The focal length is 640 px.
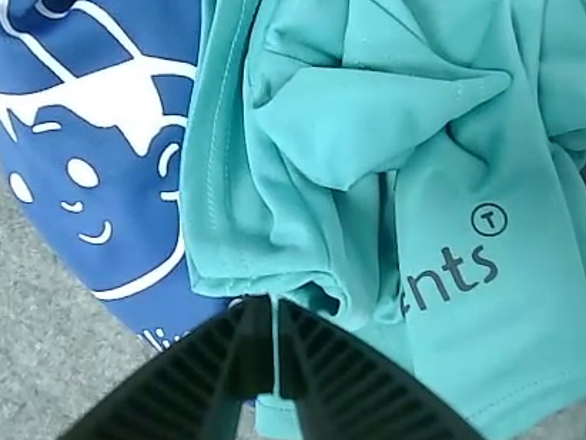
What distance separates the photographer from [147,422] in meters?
0.095

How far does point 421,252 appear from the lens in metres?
0.213

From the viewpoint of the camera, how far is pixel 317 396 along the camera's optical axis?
0.103 metres

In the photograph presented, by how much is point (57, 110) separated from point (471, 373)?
0.161 m

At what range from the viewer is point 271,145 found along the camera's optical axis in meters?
0.211

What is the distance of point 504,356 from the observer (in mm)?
219

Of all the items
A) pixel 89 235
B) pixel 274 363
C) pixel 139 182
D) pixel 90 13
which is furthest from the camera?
pixel 89 235

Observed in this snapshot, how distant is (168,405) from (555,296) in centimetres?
15.2

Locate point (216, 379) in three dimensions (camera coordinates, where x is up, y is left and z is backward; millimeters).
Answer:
(-26, 13, -106)

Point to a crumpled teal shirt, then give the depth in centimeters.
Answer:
(427, 116), 19.4 centimeters

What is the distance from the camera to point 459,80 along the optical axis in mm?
191

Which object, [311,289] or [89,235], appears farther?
[89,235]

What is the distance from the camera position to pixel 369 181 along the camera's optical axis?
22.2 centimetres

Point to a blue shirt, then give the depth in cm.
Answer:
(86, 74), 19.4 cm

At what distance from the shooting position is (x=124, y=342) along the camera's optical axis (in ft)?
0.880

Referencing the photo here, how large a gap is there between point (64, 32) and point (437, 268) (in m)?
0.137

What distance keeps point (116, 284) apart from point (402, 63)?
0.132 m

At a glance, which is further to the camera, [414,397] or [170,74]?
[170,74]

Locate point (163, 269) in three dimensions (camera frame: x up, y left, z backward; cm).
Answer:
(-1.8, 4.7, -23.4)
